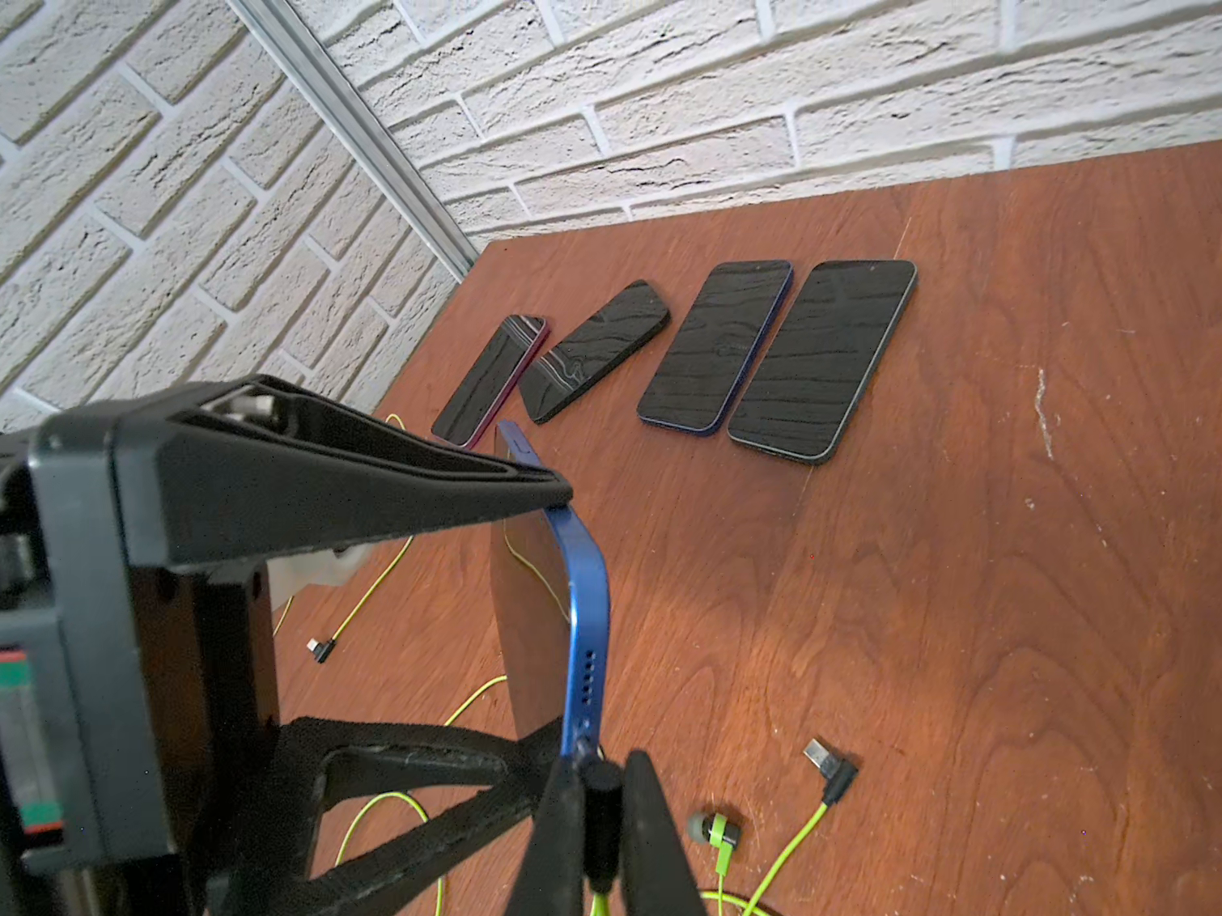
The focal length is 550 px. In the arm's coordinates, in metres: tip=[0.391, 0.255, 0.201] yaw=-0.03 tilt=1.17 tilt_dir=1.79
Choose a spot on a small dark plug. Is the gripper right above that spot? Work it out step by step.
Small dark plug: at (601, 799)
Spot straight below the gripper: (609, 788)
Gap right in the picture: about 0.007 m
Gap up in the picture: about -0.005 m
Picture right, in the arm's axes = (cos(yaw), sin(yaw)) = (cos(-0.03), sin(-0.03)) = (1.000, -0.030)
Picture up, in the arm's axes = (-sin(yaw), cos(yaw)) = (0.030, 1.000)
Move = gap right * picture right + gap up * picture up = 0.007 * (1.000, -0.030) + (-0.005) * (0.030, 1.000) = (0.007, -0.005) m
New position = tip + move = (0.391, 0.255) + (0.007, -0.005) = (0.398, 0.250) m
Distance to move = sqrt(0.007^2 + (-0.005)^2) = 0.009 m
Lined up (within 0.02 m)? 0.009 < 0.02, so yes
